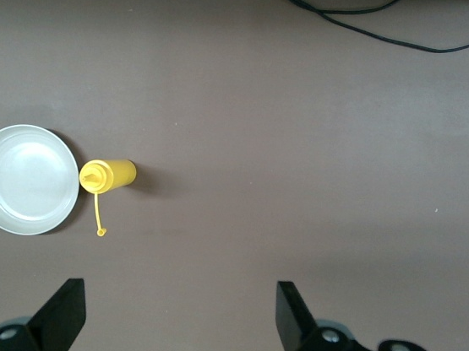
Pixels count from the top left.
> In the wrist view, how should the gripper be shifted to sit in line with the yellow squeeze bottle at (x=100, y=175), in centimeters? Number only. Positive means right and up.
[-12.9, 1.8]
